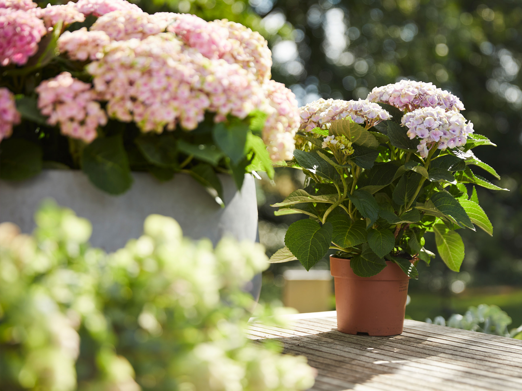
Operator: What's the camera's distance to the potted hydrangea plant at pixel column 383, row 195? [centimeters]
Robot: 116.2 cm
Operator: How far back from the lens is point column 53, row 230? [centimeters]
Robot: 77.5 cm
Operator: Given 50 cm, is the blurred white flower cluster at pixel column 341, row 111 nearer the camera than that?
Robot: no
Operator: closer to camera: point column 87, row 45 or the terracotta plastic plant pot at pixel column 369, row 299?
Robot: point column 87, row 45
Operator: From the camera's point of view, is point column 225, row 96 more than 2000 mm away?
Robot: no
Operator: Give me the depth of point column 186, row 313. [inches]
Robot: 30.9 in
